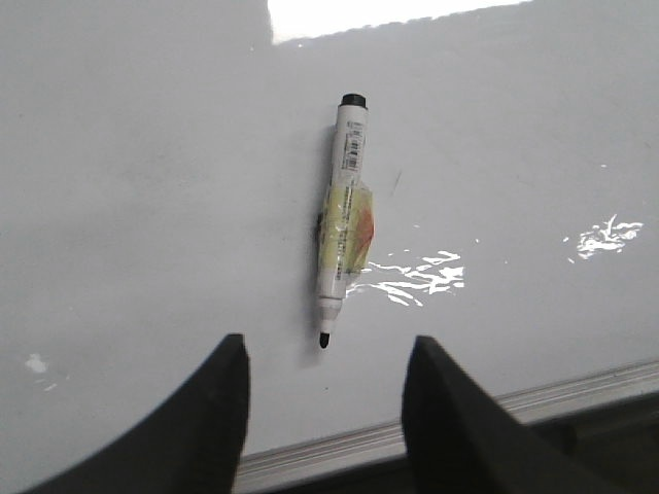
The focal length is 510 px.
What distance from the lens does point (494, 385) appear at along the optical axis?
11.14 inches

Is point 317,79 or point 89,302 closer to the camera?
point 89,302

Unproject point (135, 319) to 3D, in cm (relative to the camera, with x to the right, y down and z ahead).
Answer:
(-10.1, 4.8, 26.4)

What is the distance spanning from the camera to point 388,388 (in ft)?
0.906

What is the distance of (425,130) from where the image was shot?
288 millimetres

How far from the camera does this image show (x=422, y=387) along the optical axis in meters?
0.098

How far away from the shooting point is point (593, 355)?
292 mm

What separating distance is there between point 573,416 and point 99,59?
1.050 feet

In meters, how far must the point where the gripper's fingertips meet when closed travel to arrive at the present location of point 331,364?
0.162

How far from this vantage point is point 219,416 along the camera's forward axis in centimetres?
8.3

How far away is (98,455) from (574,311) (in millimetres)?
281

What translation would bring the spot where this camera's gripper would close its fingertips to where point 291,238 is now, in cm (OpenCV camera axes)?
(-2.0, -2.7, 15.9)

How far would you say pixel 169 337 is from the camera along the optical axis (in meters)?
0.265

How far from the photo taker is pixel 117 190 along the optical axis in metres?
0.267

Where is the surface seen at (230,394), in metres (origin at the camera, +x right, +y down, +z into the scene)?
(-0.018, 0.029, 0.089)

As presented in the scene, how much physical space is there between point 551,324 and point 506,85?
5.48 inches

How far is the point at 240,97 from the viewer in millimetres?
277

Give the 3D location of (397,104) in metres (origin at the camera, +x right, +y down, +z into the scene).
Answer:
(0.038, -0.069, 0.287)

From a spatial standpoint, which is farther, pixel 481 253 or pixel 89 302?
pixel 481 253

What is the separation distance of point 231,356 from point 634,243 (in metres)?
0.283

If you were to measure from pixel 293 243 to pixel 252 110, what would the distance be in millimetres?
76

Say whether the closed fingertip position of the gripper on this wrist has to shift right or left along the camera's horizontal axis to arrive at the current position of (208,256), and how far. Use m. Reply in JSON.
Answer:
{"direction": "left", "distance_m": 0.064}

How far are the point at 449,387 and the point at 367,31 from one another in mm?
242

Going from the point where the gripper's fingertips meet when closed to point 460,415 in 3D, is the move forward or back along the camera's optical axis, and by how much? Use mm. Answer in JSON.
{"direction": "back", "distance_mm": 35}

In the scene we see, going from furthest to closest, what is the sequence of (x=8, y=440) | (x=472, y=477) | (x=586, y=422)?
(x=586, y=422), (x=8, y=440), (x=472, y=477)

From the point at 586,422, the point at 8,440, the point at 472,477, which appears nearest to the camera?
the point at 472,477

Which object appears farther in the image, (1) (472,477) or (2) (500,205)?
(2) (500,205)
